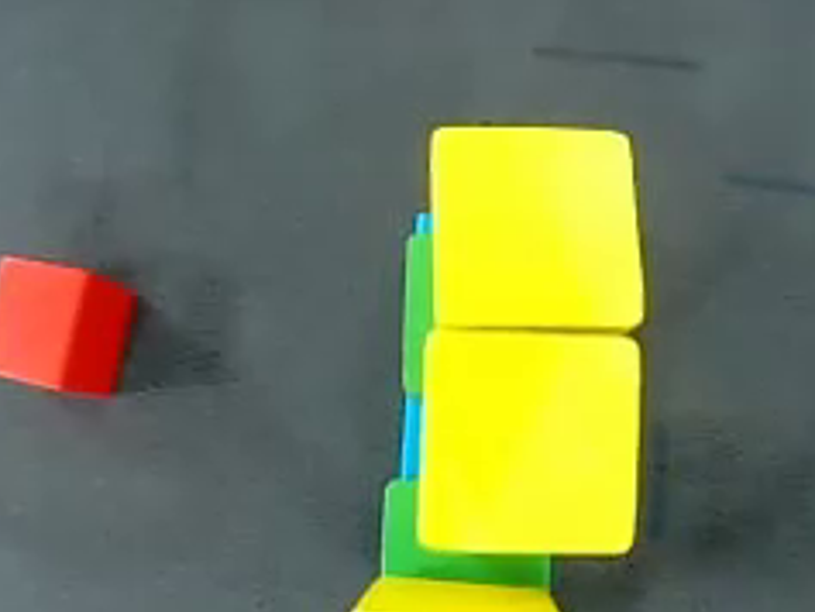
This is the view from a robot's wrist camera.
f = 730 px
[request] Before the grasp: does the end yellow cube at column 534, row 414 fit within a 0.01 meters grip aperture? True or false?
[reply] False
